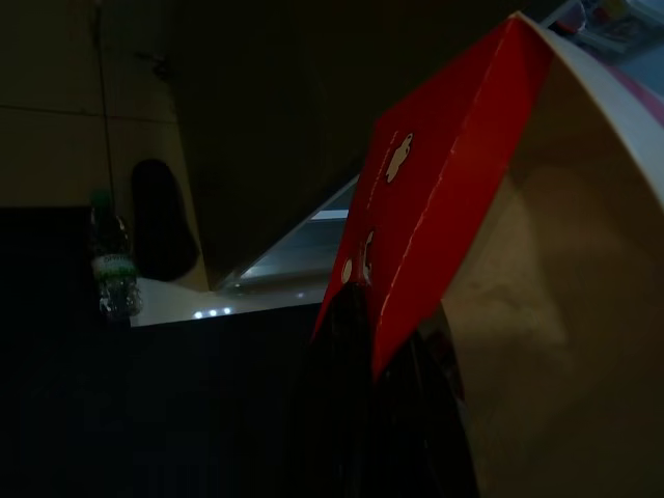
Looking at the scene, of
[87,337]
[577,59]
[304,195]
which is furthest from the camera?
[87,337]

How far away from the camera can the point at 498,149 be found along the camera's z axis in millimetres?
74

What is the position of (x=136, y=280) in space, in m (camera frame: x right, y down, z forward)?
(-0.303, 0.052, 0.646)

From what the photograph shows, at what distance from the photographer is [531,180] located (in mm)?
85

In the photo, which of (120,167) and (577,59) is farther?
(120,167)

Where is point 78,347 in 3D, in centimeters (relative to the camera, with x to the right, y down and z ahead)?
(-36.0, 14.1, 59.2)

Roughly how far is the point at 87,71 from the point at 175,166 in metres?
0.222

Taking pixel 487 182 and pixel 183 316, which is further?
pixel 183 316

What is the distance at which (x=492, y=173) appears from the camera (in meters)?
0.076

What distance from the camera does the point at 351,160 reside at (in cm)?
34.2

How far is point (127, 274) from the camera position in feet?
2.035

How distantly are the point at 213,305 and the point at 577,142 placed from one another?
68.4 cm

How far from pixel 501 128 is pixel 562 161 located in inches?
0.74

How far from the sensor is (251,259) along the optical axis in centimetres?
54.8

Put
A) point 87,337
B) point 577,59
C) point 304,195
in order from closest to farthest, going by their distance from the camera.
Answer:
point 577,59 → point 304,195 → point 87,337

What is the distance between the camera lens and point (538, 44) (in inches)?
2.60

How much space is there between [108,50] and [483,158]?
88.6 cm

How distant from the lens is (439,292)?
82mm

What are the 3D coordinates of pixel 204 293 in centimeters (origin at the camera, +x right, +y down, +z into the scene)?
(-21.6, 7.7, 70.4)

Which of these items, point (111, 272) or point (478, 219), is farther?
point (111, 272)

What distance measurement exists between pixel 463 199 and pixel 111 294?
638 mm

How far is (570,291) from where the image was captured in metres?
0.097

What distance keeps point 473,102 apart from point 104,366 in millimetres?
665
